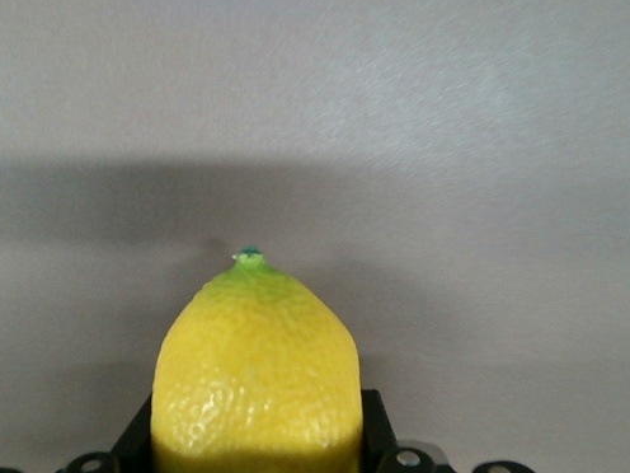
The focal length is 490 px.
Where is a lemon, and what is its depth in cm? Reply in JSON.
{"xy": [257, 407], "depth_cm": 11.4}
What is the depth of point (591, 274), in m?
0.176
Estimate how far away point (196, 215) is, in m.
0.174
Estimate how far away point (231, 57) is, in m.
0.165
